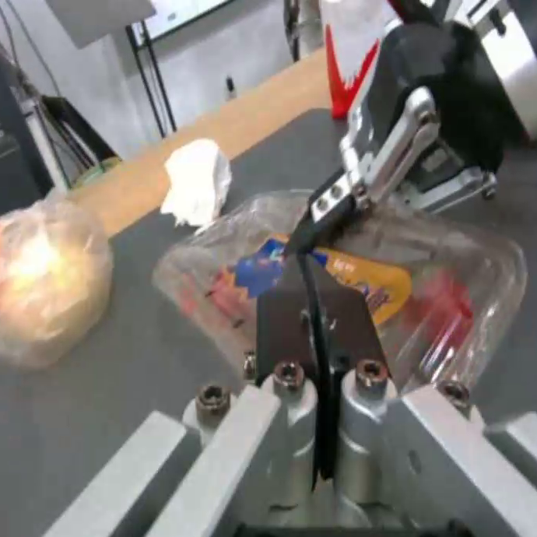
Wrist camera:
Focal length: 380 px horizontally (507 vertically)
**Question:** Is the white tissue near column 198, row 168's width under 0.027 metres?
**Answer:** no

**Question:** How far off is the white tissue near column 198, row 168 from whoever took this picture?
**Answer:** roughly 0.342 metres

